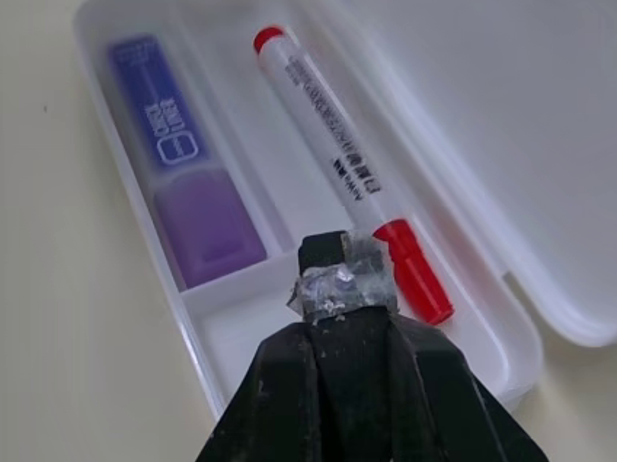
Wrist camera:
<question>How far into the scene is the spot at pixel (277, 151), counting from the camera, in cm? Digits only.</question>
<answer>20.1</answer>
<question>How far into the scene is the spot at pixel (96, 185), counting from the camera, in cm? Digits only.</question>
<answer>19.5</answer>
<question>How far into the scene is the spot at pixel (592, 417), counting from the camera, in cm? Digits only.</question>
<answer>16.0</answer>
